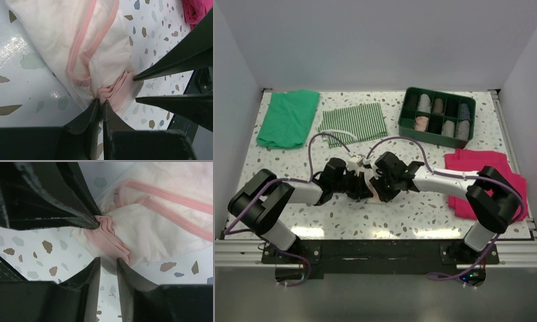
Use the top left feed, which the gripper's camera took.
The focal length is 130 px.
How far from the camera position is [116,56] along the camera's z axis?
5.94 inches

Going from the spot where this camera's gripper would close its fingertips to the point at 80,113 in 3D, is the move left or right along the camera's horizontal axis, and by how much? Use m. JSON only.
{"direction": "left", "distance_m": 0.023}

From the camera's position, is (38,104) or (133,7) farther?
(133,7)

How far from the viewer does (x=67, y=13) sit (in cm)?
12.4

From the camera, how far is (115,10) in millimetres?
147

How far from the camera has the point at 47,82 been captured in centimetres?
12.3

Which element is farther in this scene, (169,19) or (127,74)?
(169,19)

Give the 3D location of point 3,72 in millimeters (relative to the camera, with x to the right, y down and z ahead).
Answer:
(-84, -7, 102)

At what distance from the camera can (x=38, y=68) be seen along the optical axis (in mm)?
117

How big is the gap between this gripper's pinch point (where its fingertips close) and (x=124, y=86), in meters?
0.034

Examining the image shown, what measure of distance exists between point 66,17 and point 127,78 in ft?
0.303

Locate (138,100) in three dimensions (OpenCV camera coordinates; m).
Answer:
(0.035, 0.022, 0.149)

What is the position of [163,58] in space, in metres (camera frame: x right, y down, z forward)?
(0.049, -0.020, 0.115)

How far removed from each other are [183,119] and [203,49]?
266mm

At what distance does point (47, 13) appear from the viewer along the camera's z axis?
0.112 metres

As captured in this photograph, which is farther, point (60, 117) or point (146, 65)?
point (146, 65)

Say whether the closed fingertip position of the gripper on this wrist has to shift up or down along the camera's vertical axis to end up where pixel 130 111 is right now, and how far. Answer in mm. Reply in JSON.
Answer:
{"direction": "down", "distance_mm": 20}

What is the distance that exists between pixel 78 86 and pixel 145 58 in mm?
129

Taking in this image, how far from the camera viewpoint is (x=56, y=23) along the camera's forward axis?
116 millimetres

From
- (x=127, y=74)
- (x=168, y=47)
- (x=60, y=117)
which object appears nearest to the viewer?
(x=60, y=117)

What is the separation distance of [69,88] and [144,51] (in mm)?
139

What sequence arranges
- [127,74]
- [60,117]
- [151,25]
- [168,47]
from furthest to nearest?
[168,47] > [151,25] > [127,74] > [60,117]

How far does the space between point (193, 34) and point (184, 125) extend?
10.93 inches

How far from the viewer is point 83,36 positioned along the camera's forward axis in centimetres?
13.1

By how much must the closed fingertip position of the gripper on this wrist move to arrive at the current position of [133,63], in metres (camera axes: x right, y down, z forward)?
(0.046, -0.051, 0.047)

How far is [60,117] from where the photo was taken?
0.130 m
